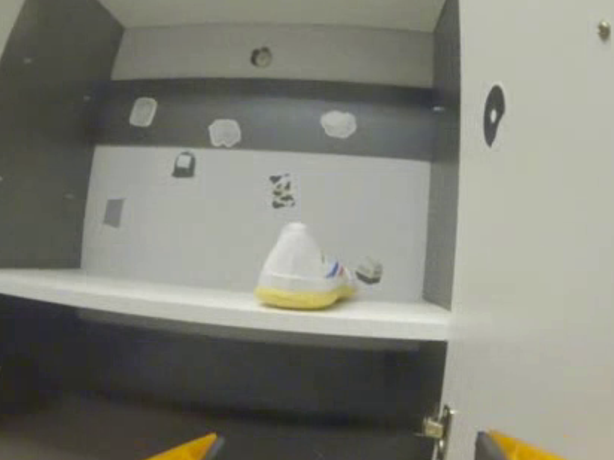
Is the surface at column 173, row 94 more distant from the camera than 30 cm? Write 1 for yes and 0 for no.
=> 1
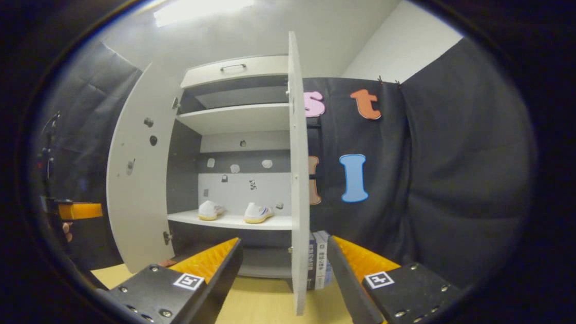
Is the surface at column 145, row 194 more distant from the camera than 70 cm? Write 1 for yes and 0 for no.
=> 0
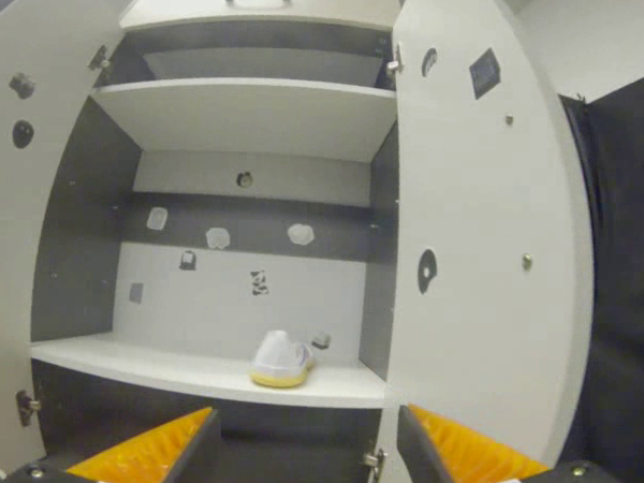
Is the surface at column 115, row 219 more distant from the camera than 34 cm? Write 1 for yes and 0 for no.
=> 1
